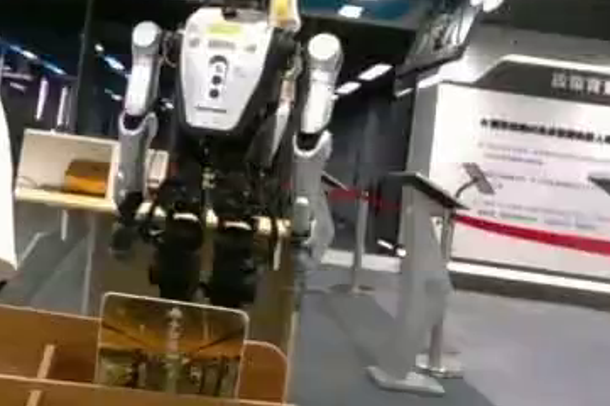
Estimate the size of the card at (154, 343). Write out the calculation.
Physical size ≈ 5.3 cm
Edge pixels: (99, 337), (243, 355)
Size in pixels = √((243 − 99)² + (355 − 337)²) = 145 px
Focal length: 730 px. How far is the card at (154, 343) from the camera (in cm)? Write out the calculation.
Depth = focal length × physical size ÷ size in pixels = 730 × 5.3 ÷ 145 = 26.7 cm
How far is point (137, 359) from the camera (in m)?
0.265
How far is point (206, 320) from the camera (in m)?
0.259
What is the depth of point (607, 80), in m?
4.363
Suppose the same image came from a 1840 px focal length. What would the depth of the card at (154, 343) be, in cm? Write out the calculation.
Depth = focal length × physical size ÷ size in pixels = 1840 × 5.3 ÷ 145 = 67.3 cm
